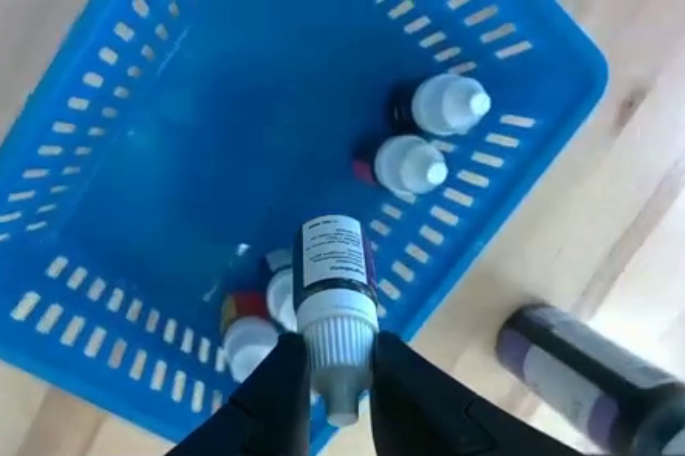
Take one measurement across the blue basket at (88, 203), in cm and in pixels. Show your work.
Real size ~ 11.3 cm
Opposite edges: (58, 52), (452, 288)
Apparent size = sqrt((452 - 58)**2 + (288 - 52)**2) = 459 px
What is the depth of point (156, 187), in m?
0.172
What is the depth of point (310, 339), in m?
0.101
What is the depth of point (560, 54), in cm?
13.2
